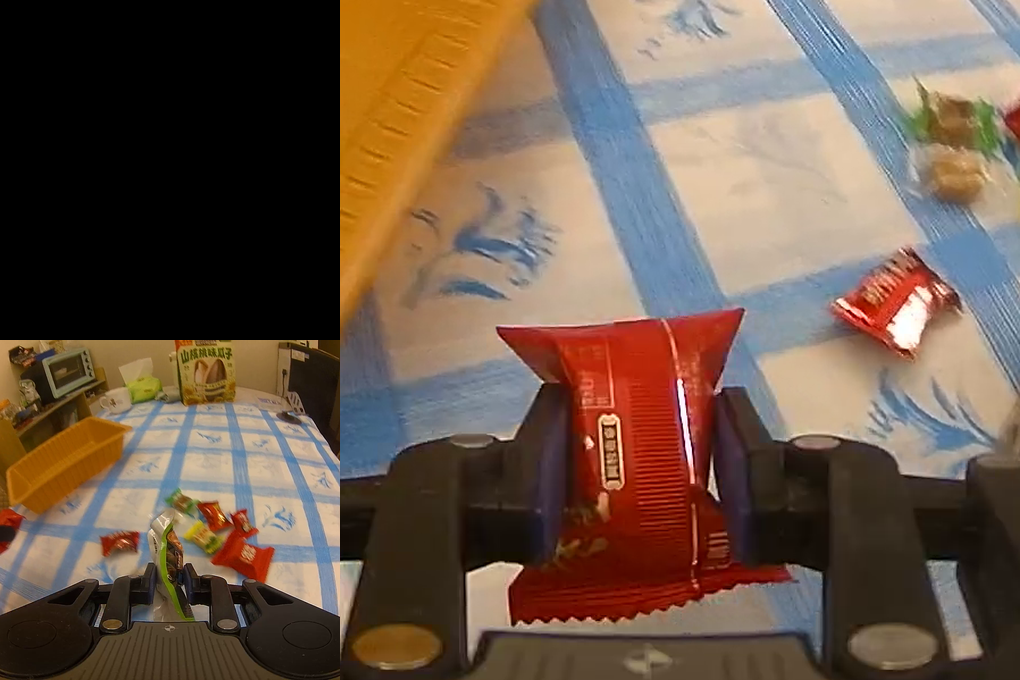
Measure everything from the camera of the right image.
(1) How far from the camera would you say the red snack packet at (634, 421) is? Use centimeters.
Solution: approx. 14.4 cm
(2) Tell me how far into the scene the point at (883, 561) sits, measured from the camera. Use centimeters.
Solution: approx. 7.8 cm
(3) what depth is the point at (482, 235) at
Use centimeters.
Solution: approx. 29.6 cm
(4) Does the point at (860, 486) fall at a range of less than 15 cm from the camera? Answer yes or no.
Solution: yes
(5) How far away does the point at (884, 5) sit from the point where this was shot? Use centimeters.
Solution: approx. 40.0 cm
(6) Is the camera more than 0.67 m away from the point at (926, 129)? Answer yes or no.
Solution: no
